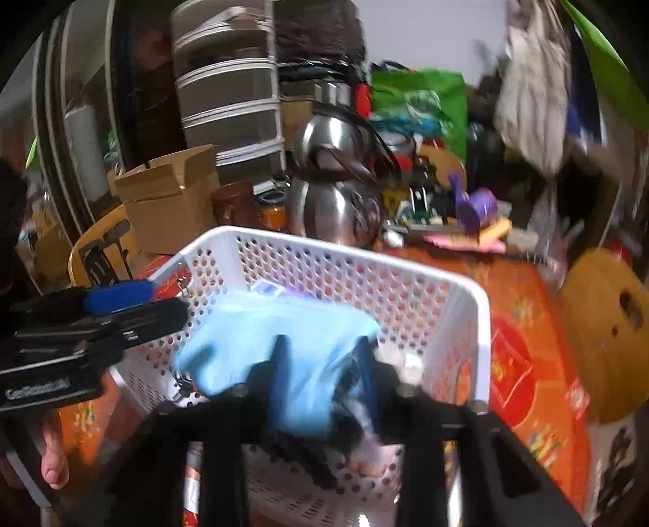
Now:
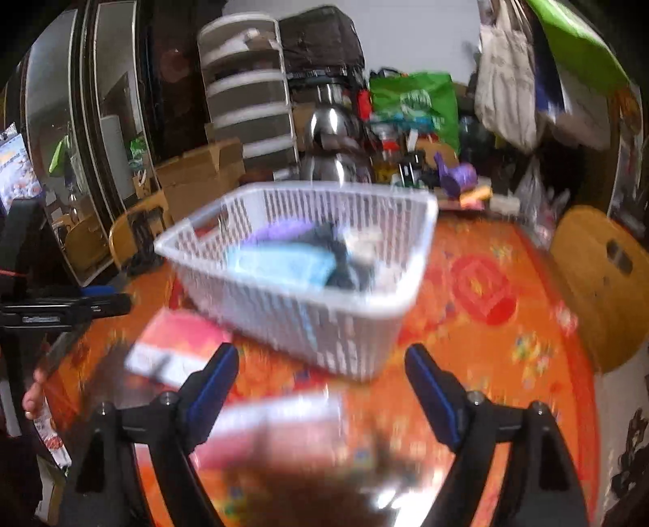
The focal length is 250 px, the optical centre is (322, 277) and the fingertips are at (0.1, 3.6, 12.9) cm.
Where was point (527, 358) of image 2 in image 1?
[537, 456]
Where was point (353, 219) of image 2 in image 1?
[362, 290]
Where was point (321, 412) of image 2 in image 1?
out of view
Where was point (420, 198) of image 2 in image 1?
[463, 279]
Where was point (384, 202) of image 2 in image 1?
[409, 278]
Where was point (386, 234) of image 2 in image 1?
[404, 317]
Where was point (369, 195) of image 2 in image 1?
[388, 265]
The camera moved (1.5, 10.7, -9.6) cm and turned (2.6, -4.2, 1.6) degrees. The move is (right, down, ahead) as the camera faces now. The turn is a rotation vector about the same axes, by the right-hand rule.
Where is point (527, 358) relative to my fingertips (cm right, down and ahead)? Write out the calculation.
Match in image 1: (537, 456)
Lens distortion: too large to triangulate
Depth: about 20.8 cm
Right of the camera: about 24.1 cm
Down from the camera: about 9.5 cm
From the fingertips = (right, down, depth) - fingertips = (24.1, 9.5, 20.8) - (0.1, 3.6, 12.9) = (24.0, 5.9, 7.9) cm
Between the fingers? no
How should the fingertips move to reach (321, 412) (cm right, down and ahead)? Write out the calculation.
Match in image 1: out of view, so can't triangulate
Depth: about 20.2 cm
Right of the camera: about -0.1 cm
Down from the camera: about 12.2 cm
From the fingertips = (right, down, depth) - fingertips = (-0.1, 12.2, 20.2) - (0.1, 3.6, 12.9) = (-0.2, 8.6, 7.3) cm
Between the fingers? no
